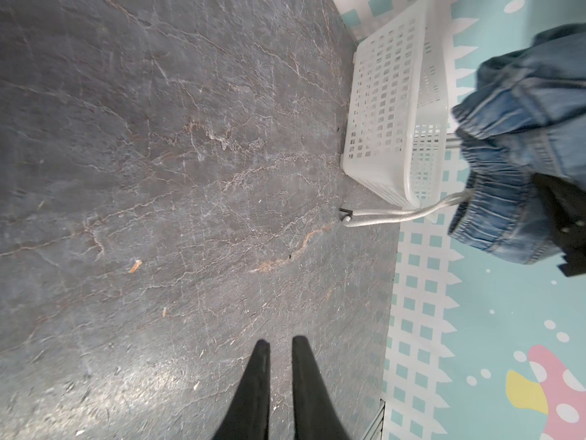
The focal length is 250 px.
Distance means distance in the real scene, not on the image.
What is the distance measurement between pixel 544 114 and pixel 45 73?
0.35 meters

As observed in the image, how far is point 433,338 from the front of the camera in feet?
2.31

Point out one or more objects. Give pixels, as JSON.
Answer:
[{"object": "white drawstring", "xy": [400, 217]}]

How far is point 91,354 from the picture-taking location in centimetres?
13.9

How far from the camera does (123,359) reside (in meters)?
0.15

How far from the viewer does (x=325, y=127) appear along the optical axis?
340 millimetres

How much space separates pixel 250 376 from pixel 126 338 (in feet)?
0.42

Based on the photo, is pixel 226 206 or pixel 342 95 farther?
pixel 342 95

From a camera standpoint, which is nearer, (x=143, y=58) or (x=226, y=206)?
(x=143, y=58)

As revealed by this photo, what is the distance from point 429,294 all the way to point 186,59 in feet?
2.56

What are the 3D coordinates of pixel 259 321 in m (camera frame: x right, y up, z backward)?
(-0.036, -0.100, -0.260)

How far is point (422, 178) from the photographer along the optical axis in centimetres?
57.7

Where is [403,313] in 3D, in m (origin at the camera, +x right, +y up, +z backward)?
(0.325, -0.258, -0.753)

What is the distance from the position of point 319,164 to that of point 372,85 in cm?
12.8

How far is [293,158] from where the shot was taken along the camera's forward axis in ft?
0.94

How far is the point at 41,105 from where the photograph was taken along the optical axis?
11.3cm

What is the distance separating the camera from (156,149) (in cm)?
16.0

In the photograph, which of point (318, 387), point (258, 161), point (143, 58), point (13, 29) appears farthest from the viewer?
point (258, 161)
